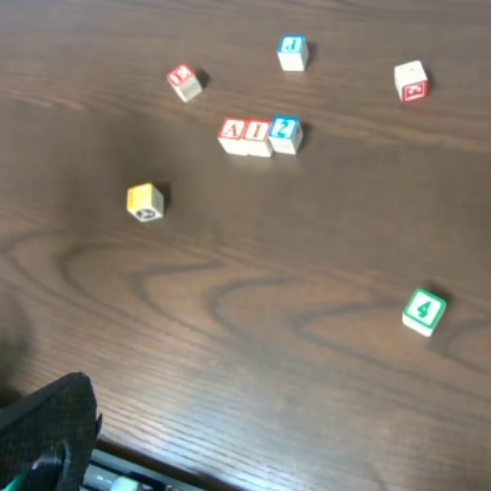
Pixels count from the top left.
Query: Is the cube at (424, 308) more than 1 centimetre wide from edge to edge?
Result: Yes
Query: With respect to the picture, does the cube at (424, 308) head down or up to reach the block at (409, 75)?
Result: Up
